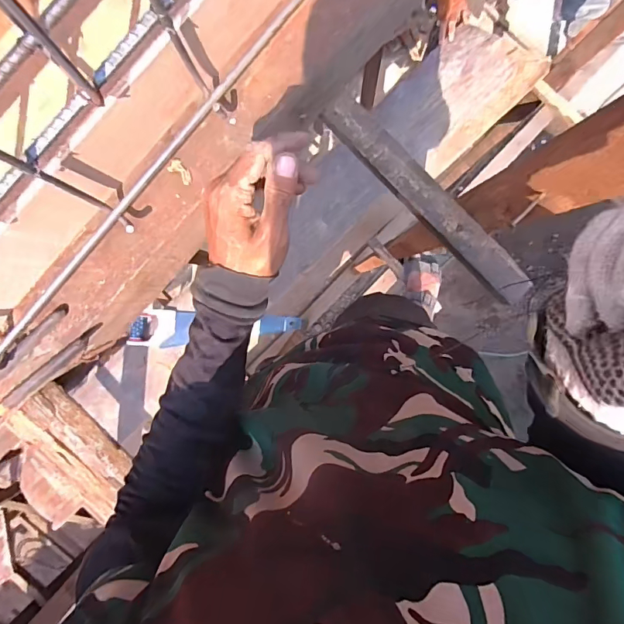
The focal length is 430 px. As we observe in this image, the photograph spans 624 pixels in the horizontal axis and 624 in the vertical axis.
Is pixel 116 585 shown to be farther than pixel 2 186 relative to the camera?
No

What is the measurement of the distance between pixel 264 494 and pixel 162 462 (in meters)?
0.11

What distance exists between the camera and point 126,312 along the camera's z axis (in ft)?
1.89

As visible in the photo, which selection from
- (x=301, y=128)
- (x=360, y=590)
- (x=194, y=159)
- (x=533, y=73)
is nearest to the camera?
(x=360, y=590)

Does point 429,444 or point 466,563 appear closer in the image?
point 466,563

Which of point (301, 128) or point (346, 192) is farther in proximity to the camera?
point (346, 192)

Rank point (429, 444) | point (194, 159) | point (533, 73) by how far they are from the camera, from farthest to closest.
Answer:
point (533, 73)
point (194, 159)
point (429, 444)

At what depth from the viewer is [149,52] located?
38.4 centimetres

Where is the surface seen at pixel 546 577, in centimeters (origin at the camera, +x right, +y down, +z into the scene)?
(9.5, 10.8, 17.6)

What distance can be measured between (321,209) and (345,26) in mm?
802

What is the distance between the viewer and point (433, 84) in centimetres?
128.7

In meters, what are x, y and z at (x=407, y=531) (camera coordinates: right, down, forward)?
(0.046, 0.106, 0.208)

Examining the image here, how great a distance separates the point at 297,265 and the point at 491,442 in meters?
1.11

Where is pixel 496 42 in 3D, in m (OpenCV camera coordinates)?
(0.531, -0.773, 1.242)

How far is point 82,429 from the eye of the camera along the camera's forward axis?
0.52m

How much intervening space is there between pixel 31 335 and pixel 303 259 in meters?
0.91

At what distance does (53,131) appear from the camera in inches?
14.00

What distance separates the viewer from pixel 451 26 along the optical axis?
1.26 m

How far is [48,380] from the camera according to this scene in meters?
0.51

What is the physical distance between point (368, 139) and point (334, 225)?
2.373ft

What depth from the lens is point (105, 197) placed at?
48.3 centimetres

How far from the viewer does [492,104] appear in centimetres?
126.3

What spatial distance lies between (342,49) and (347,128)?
0.386 feet
